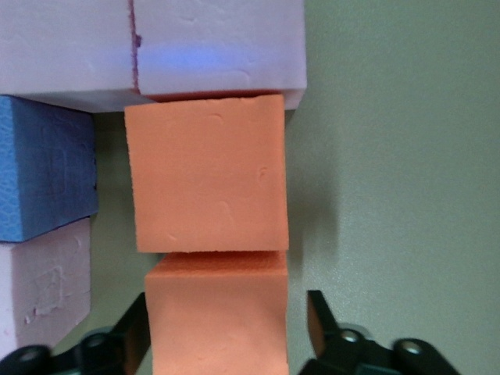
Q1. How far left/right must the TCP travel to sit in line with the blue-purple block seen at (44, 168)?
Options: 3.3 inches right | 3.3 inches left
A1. 3.3 inches left

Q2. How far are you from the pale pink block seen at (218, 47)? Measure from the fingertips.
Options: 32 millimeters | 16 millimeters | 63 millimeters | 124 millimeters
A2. 124 millimeters

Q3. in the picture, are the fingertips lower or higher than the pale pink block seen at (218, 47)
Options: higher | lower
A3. lower

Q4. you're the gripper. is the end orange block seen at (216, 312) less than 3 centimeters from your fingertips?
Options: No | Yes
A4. No

